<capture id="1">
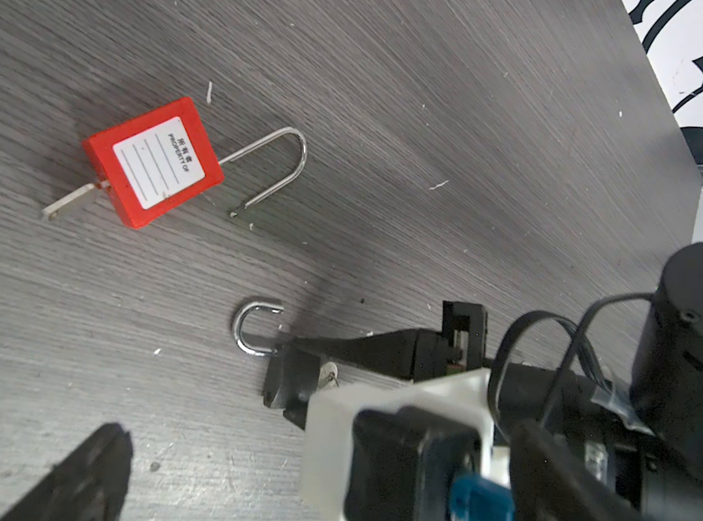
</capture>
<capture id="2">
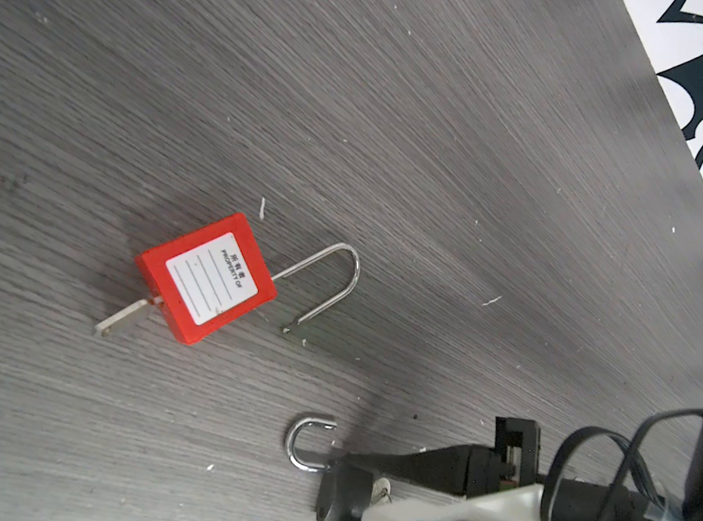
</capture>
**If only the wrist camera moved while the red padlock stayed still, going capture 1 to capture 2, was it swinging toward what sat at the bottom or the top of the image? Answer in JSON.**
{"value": "the top"}

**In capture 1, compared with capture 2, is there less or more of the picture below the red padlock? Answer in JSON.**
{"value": "more"}

